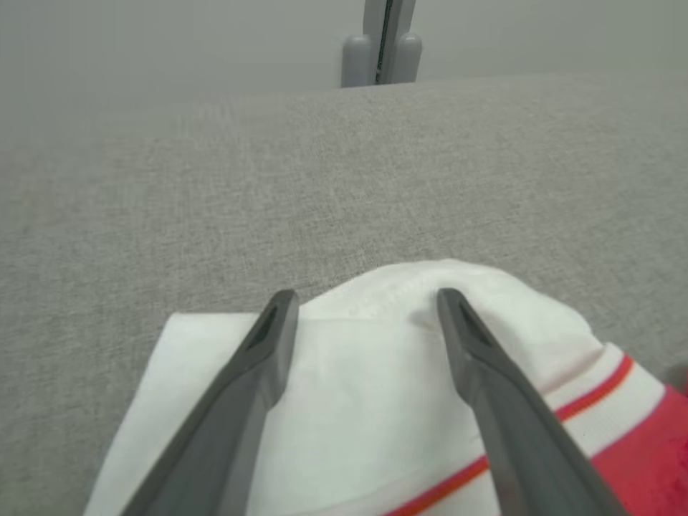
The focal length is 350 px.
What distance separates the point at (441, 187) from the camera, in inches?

Looks like 6.4 inches.

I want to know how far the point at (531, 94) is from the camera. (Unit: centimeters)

Depth: 23.0 centimeters.

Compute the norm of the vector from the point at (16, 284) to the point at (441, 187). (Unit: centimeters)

About 16.6 centimeters, straight-line.

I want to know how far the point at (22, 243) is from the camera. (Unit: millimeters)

Estimated at 133 millimeters.

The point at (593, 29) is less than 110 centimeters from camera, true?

yep

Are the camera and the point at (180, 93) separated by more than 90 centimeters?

nope

